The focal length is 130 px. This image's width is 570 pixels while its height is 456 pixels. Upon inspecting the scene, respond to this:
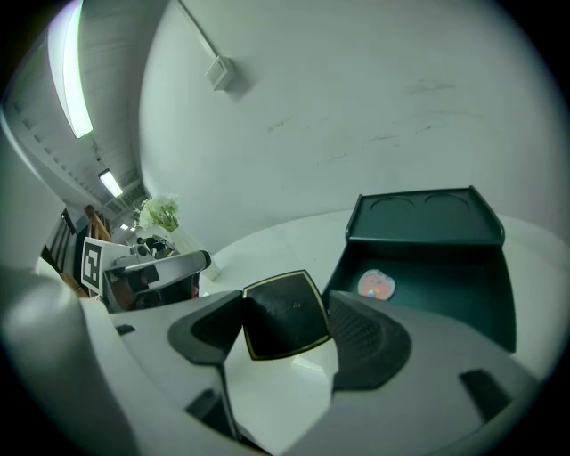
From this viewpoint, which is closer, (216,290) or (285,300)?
(285,300)

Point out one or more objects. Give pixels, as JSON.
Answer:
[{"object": "dark green open box", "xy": [445, 276]}]

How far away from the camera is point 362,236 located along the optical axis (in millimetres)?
195

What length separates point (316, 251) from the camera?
320 millimetres

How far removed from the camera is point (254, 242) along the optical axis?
0.519 meters

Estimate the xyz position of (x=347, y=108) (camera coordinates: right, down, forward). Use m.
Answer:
(0.146, -0.274, 0.234)

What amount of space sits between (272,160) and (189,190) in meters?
0.814

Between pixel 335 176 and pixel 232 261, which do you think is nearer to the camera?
pixel 335 176

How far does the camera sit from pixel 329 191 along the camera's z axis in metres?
0.393

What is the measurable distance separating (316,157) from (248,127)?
25.2 centimetres

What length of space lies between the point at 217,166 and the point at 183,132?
1.059ft

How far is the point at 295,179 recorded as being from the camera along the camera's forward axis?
0.428 meters

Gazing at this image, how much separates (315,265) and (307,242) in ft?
0.301

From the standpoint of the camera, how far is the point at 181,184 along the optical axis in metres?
0.904

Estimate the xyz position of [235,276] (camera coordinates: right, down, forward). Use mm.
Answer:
(-151, 154, 387)

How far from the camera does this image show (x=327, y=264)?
0.271 m

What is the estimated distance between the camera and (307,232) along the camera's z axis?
1.323 ft

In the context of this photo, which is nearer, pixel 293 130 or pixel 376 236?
pixel 376 236
